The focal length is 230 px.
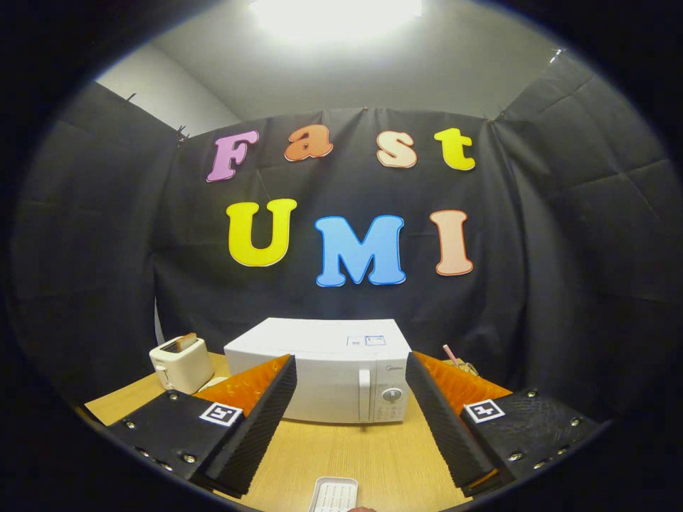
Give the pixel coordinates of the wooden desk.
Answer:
(346, 455)

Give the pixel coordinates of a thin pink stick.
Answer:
(449,353)

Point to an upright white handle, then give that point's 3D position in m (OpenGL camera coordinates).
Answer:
(363, 395), at (0.041, -0.315, -0.380)

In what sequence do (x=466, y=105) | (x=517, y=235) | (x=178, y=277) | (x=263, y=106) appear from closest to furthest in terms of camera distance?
(x=517, y=235)
(x=178, y=277)
(x=466, y=105)
(x=263, y=106)

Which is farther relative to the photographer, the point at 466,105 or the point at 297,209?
the point at 466,105

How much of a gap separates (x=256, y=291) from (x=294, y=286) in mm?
165

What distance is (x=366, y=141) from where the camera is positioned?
92.7cm

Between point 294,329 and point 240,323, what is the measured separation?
0.454 metres

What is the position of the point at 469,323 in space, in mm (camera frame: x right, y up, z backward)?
(512, -307, -800)

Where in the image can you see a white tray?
[334,494]

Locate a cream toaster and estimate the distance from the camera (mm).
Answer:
[181,364], 459 mm

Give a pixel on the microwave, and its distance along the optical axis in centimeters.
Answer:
[325, 370], 39.3 centimeters

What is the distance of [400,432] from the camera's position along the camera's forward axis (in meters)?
0.365

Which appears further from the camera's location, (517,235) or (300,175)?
(300,175)

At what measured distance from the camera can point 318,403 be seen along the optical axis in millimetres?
400

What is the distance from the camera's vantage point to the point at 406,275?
0.864m

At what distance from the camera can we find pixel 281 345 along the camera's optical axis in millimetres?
437

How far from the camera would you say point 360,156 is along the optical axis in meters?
0.922

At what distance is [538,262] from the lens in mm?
622

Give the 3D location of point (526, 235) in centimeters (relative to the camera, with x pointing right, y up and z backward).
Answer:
(71.4, 10.0, -69.1)

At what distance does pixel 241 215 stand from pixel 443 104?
2025mm

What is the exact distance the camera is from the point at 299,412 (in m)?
0.411

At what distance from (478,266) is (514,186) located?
43.8 cm
